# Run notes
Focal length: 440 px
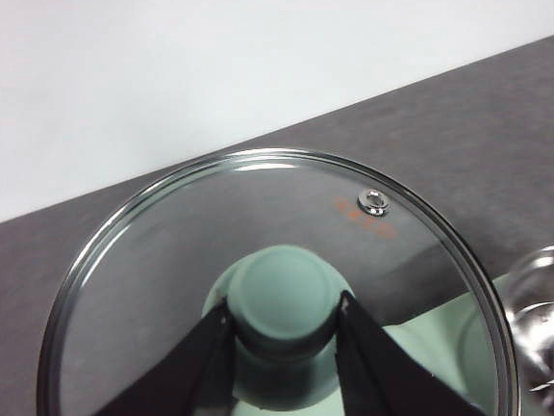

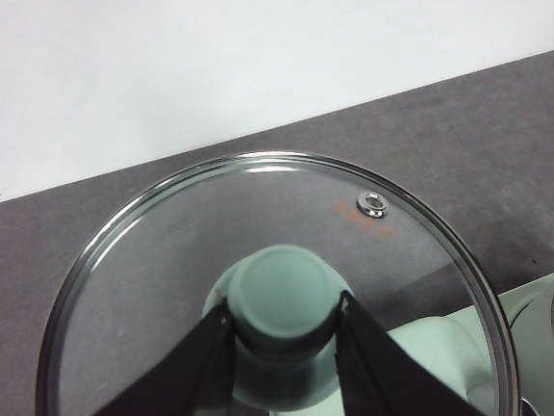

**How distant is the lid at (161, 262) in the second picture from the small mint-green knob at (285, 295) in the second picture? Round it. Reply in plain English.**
Straight line: 0.08m.

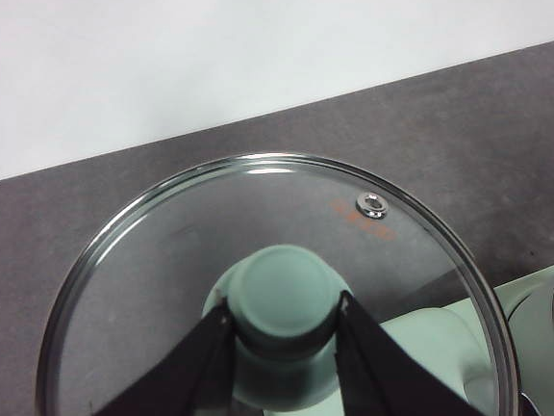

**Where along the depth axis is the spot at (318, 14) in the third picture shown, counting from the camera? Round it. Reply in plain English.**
I'd say 0.47m.

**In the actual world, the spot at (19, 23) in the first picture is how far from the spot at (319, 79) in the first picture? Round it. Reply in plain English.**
~0.33m

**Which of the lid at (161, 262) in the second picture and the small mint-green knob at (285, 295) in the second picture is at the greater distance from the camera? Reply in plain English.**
The lid.

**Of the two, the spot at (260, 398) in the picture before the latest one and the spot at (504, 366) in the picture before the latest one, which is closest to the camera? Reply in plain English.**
The spot at (260, 398) in the picture before the latest one sits closer.

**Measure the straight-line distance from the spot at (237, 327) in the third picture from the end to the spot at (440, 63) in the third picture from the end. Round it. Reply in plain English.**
Roughly 0.64m.

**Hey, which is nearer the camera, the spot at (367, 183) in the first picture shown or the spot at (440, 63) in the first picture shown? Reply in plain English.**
The spot at (367, 183) in the first picture shown, I think.

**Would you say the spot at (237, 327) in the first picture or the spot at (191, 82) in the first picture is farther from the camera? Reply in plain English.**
The spot at (191, 82) in the first picture, I'd say.

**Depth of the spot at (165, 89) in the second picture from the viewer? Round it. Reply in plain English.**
Its depth is about 0.47m.

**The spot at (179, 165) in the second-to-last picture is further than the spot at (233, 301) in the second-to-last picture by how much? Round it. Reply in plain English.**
By about 0.44m.

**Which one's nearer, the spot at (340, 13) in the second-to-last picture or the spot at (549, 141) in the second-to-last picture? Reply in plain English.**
The spot at (340, 13) in the second-to-last picture is closer.

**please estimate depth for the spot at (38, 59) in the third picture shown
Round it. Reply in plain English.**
Depth: 0.40m.

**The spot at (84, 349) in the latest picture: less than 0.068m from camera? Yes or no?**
no

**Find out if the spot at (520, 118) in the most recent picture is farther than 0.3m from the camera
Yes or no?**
yes

